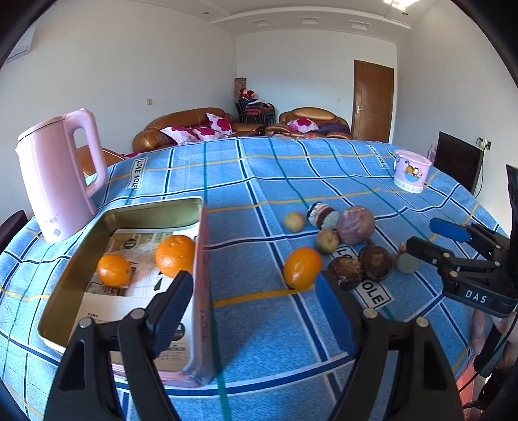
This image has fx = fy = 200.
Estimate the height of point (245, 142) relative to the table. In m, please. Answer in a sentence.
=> It's 0.051 metres up.
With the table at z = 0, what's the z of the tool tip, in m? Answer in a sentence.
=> The tips are 0.050 metres up.
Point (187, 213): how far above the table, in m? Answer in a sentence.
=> Its height is 0.022 metres.
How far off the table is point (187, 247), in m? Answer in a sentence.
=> Its height is 0.033 metres.
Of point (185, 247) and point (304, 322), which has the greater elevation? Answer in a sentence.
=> Point (185, 247) is higher.
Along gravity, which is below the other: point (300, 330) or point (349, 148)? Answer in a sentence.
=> Point (300, 330) is lower.
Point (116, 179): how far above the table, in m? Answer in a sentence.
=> Its height is 0.027 metres.
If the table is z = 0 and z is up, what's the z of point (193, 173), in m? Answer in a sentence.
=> It's 0.016 metres up.
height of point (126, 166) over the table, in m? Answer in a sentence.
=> Its height is 0.043 metres.
